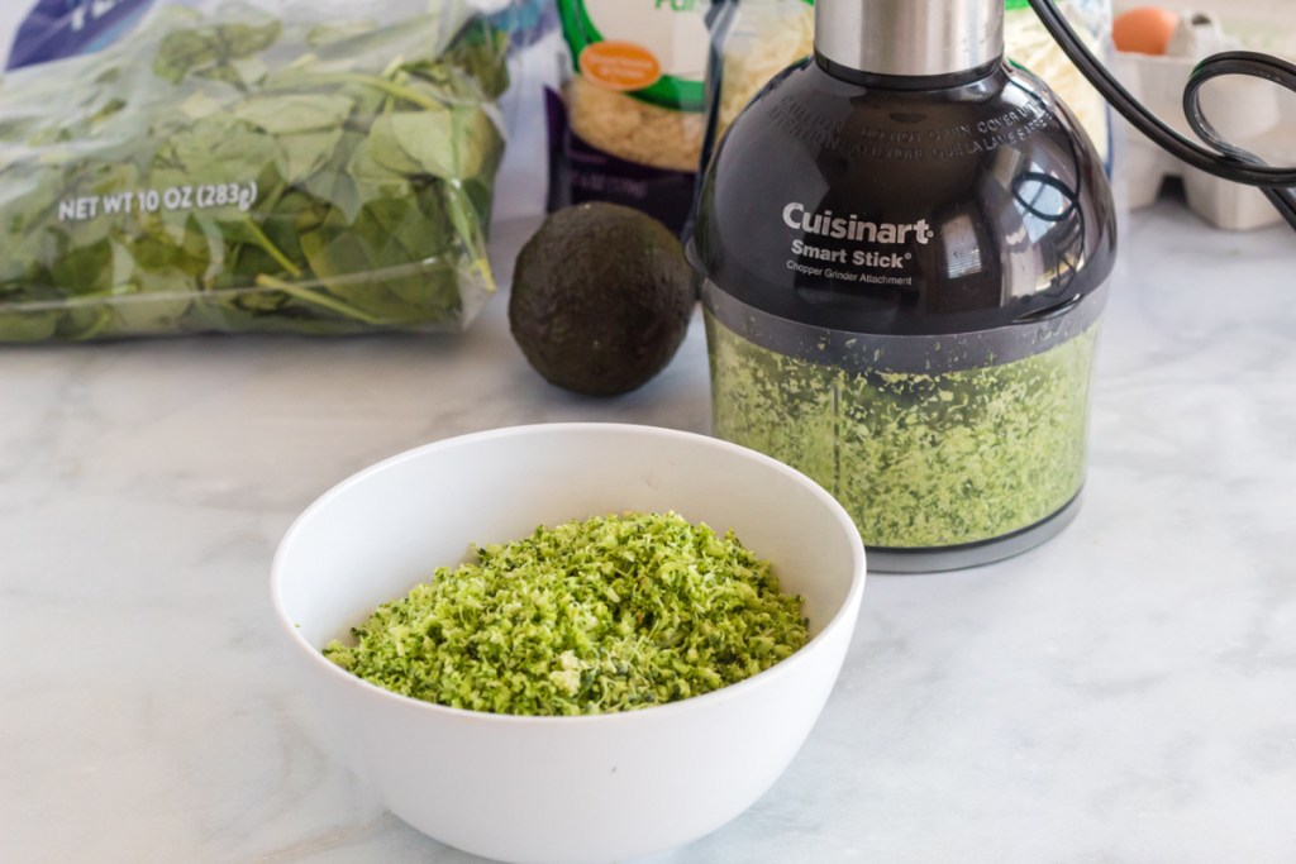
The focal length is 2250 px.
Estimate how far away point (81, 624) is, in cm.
64.2
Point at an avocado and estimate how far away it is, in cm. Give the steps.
Location: (601, 299)
Edge pixels: (573, 391), (628, 208)
Span in pixels = √((628 − 573)² + (391 − 208)²) = 191 px
True span ≈ 6.1 cm
Depth = focal length × true span / span in pixels = 2250 × 6.1 / 191 = 71.9 cm
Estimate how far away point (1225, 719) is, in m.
0.59
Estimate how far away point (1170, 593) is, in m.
0.64
